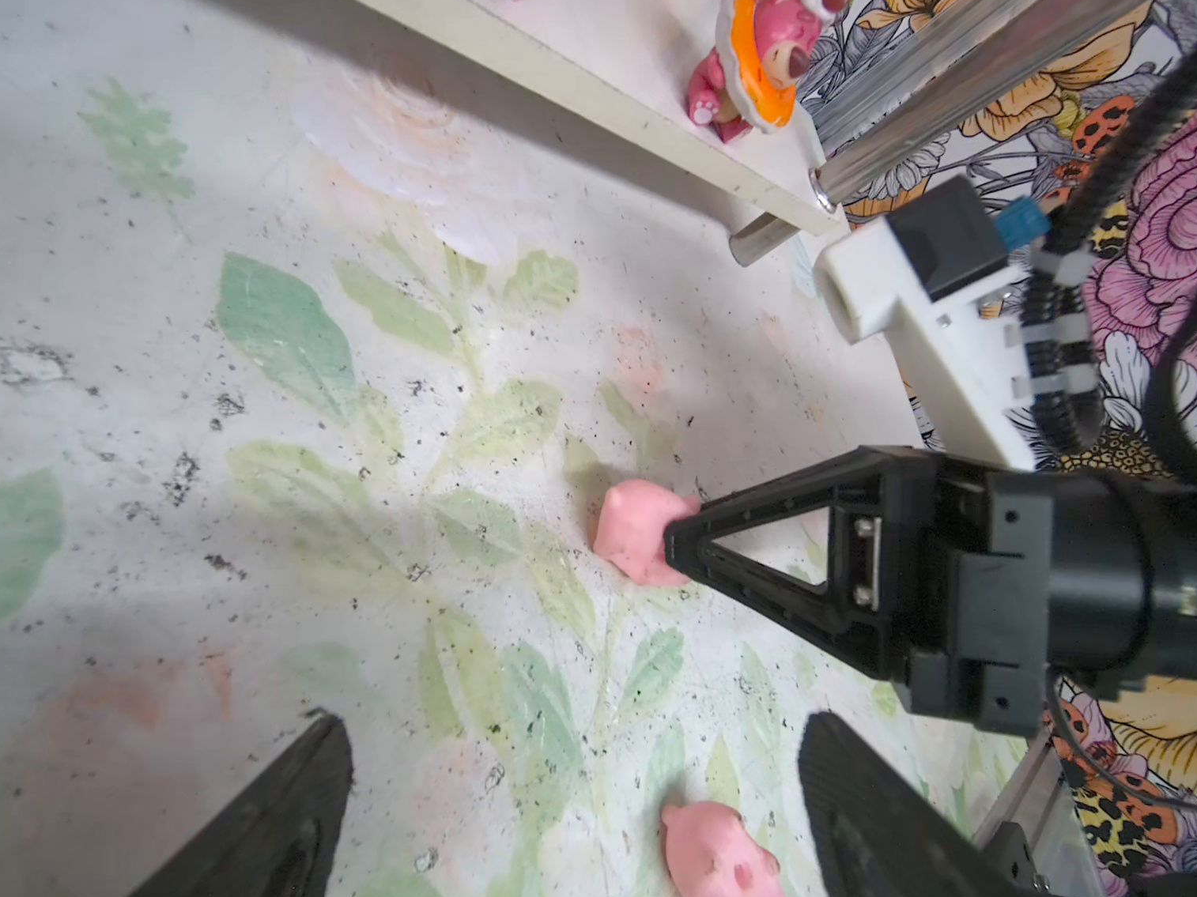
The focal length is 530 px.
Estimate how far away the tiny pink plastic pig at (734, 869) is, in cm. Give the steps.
Physical span ~ 3.6 cm
Opposite edges: (675, 885), (775, 859)
Span in pixels = sqrt((775 - 675)**2 + (885 - 859)**2) = 103 px
Distance = focal length * physical span / span in pixels = 530 * 3.6 / 103 = 18.5 cm
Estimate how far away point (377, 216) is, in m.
0.193
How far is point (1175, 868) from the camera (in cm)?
48.6
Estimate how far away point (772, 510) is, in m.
0.187
